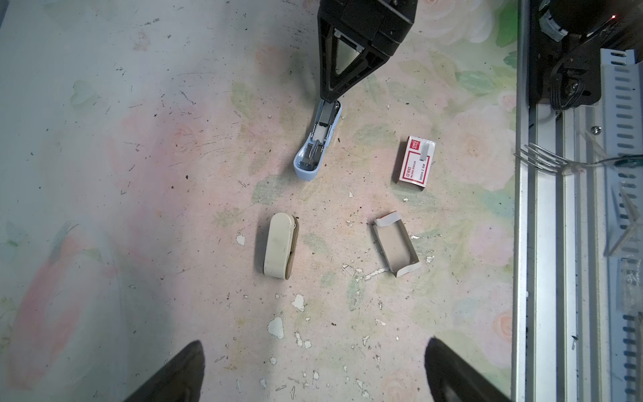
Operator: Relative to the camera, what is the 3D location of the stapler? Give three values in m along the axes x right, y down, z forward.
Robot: (0.001, -0.069, 0.254)
